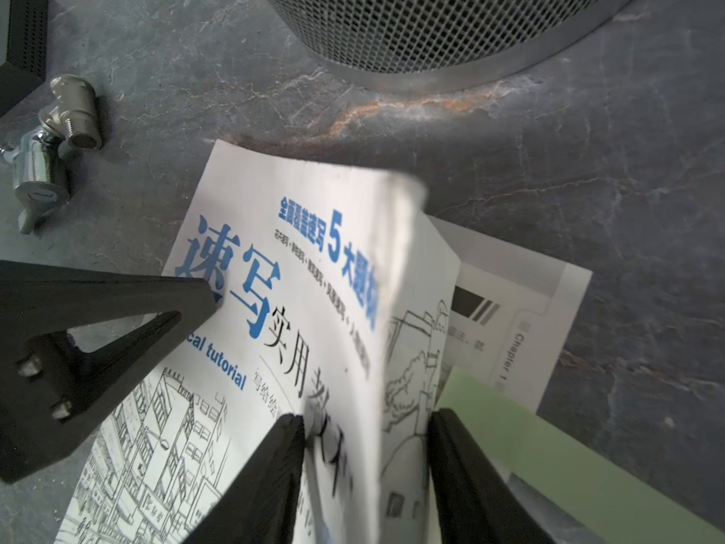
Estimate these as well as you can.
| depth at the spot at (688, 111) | 0.11 m |
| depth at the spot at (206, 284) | 0.15 m |
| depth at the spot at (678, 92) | 0.11 m |
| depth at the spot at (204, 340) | 0.16 m |
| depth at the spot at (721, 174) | 0.10 m |
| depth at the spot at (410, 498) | 0.08 m |
